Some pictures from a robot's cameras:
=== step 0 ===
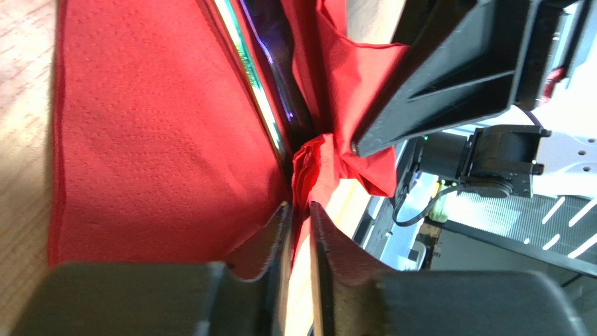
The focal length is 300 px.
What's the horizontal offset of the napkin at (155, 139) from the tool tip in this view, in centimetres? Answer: Around 4.0 centimetres left.
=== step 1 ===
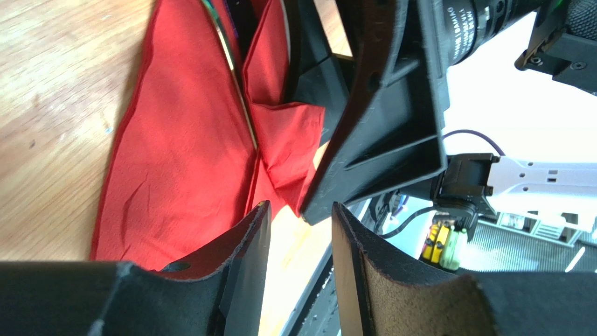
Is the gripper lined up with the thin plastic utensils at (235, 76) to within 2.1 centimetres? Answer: Nope
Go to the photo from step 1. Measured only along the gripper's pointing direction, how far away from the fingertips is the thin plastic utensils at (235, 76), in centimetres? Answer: Looks like 7.3 centimetres.
